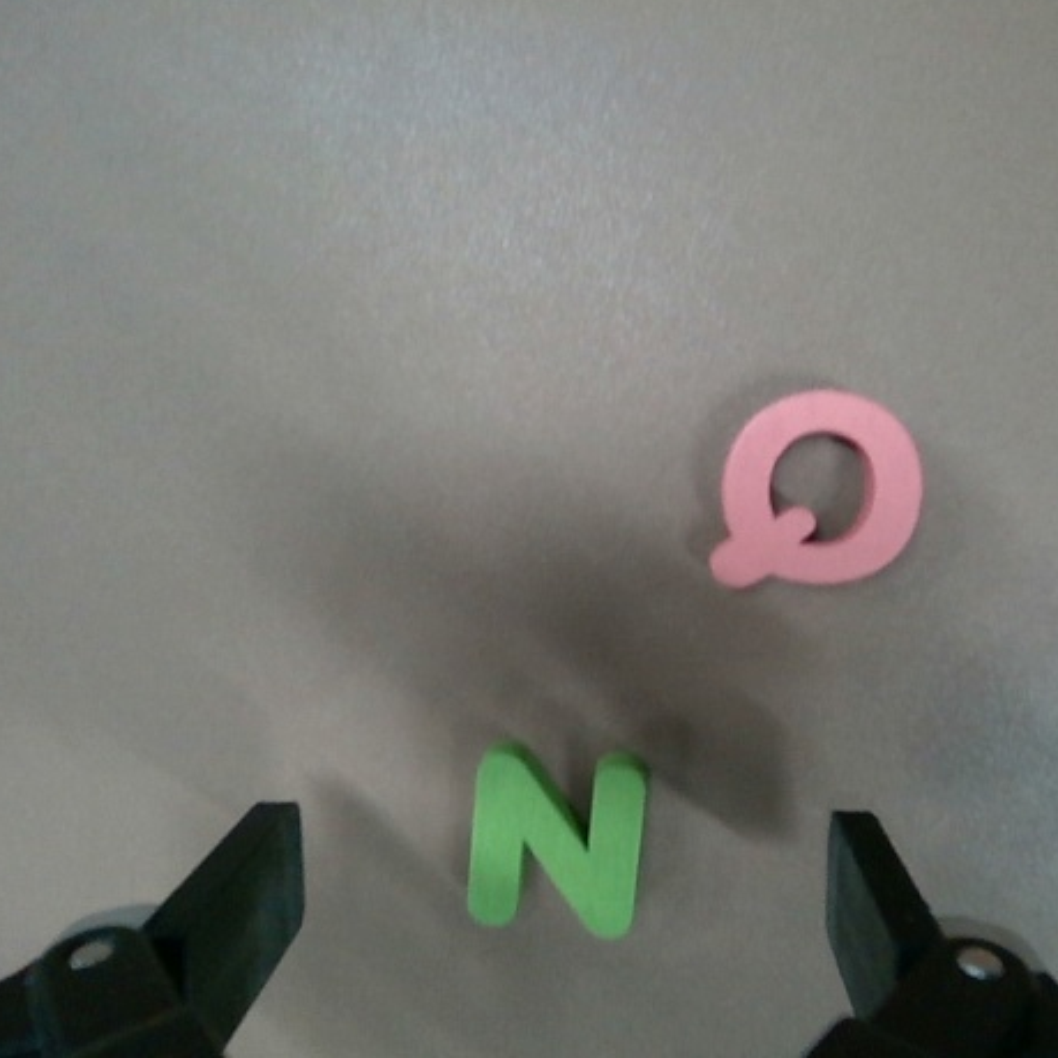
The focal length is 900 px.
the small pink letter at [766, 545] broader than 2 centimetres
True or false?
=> True
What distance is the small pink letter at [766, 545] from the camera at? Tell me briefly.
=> The small pink letter at [766, 545] sits 15.0 centimetres from the camera.
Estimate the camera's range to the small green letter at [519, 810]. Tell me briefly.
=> The range from the camera to the small green letter at [519, 810] is 15.4 centimetres.
